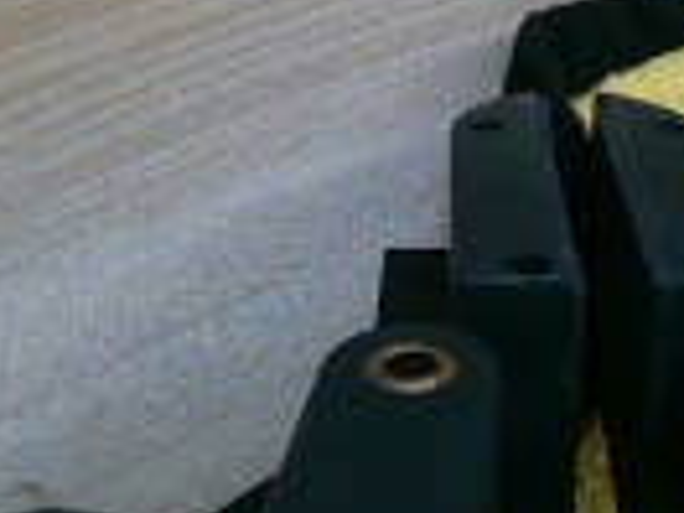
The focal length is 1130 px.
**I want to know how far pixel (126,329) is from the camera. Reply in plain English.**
Pixel (126,329) sits about 107 millimeters away.

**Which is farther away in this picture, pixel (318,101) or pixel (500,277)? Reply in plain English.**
Pixel (318,101) is the more distant one.

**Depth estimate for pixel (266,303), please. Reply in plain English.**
Approximately 111 millimeters.

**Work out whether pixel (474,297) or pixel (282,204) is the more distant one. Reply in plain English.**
Pixel (282,204) is farther.

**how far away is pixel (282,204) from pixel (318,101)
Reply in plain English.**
Around 14 millimeters.

